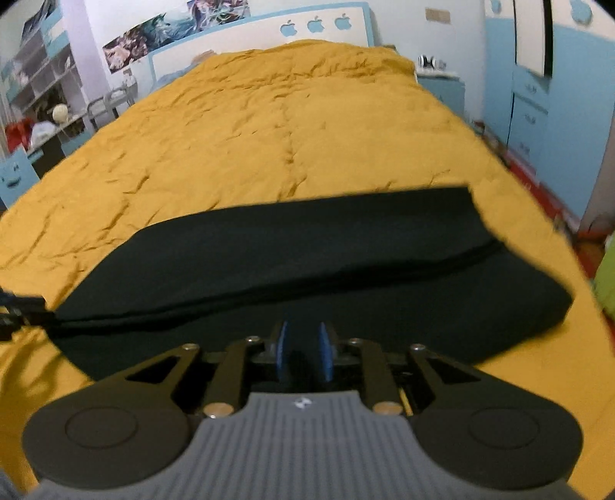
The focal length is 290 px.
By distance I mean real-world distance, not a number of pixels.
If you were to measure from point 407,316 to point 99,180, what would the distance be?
2.784ft

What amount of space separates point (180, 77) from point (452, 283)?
165.2cm

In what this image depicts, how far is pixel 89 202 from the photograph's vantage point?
551mm

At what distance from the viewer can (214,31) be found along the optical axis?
4.644 feet

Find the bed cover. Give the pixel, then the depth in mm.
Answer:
(269, 135), 564 mm

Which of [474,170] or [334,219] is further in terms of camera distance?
[474,170]

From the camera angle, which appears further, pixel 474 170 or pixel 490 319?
pixel 474 170

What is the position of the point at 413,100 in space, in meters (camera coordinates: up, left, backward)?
(0.415, -0.290, -0.637)

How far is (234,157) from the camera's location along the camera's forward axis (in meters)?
0.51

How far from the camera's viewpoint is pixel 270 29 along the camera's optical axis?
1397 millimetres

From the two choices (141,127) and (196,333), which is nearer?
(196,333)

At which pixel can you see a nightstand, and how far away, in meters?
[438,81], 1.213 meters

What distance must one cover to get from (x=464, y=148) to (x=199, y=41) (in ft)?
6.37

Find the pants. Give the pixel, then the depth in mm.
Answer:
(308, 254), 204 mm

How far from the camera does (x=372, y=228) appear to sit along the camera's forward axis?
0.21 m

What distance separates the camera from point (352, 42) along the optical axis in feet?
4.60

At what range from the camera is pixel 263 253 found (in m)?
0.22

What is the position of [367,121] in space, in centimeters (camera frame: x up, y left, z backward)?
(27.9, -13.0, -53.1)

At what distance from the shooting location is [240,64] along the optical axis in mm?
1204

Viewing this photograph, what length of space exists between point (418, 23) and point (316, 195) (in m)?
1.86
